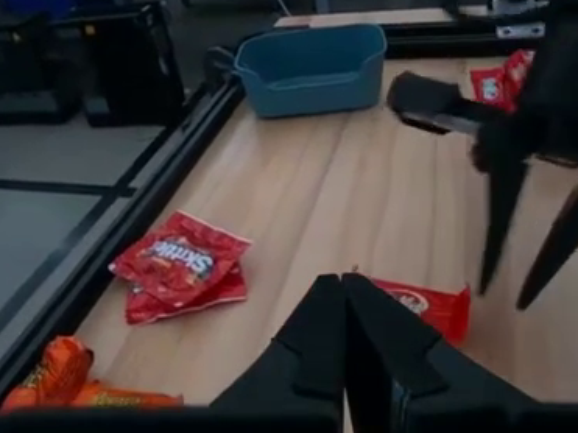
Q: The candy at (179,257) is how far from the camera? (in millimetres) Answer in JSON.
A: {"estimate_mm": 350}
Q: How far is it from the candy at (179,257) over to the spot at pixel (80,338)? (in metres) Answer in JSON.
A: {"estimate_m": 0.084}
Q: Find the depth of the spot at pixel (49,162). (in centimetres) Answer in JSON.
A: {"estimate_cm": 237.3}
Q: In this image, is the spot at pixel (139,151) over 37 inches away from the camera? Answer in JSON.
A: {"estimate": true}
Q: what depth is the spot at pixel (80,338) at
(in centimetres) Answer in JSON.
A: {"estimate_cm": 33.5}
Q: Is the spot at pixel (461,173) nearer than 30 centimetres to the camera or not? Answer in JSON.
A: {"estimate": false}
